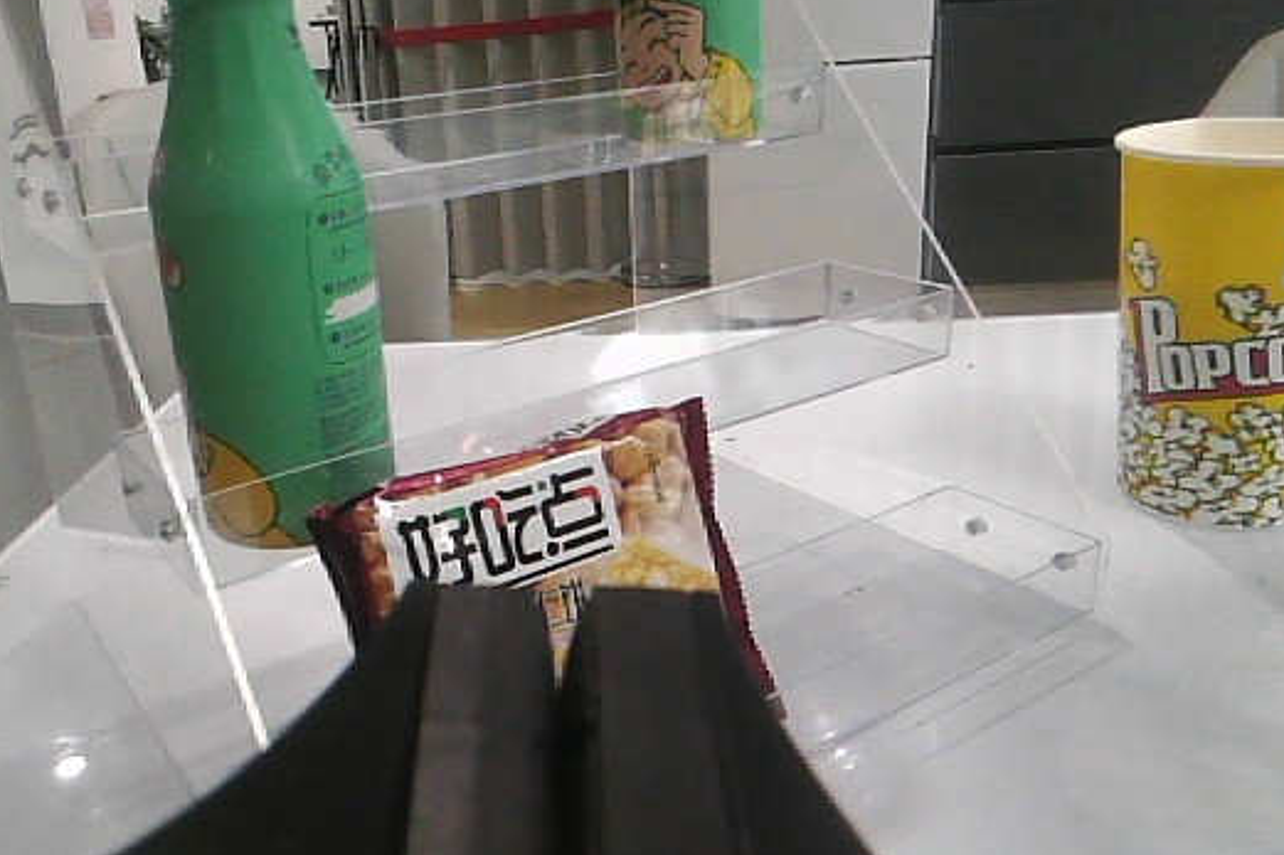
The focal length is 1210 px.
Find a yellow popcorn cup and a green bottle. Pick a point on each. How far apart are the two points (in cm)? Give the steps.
Yellow popcorn cup: pixel (1233, 319), depth ~ 53.2 cm
Green bottle: pixel (272, 232), depth ~ 35.5 cm
Gap in the image plane ~ 37.8 cm
Depth gap = 53.2 - 35.5 = 17.7 cm
Straight-line distance = sqrt(gap in the image plane**2 + depth gap**2) = sqrt(37.8**2 + 17.7**2) = 41.7 cm
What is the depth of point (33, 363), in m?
0.565
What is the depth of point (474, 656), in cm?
10.1
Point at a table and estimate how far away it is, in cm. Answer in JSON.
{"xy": [1154, 848], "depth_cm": 37.8}
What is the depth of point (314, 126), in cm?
36.3
